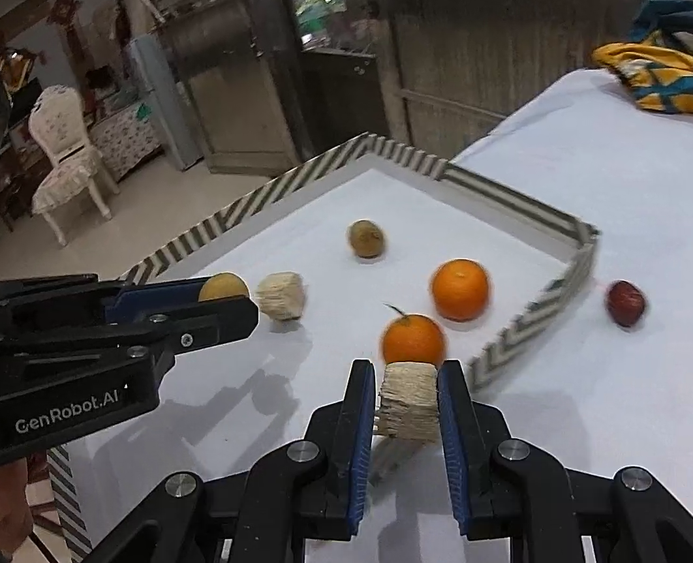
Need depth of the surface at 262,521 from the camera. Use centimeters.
6.1 cm.
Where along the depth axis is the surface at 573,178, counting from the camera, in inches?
11.3 in.
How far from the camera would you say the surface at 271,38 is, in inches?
61.5 in.
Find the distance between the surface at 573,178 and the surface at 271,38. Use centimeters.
171.6 cm.
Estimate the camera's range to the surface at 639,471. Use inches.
2.3 in.
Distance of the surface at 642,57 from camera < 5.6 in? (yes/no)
No.
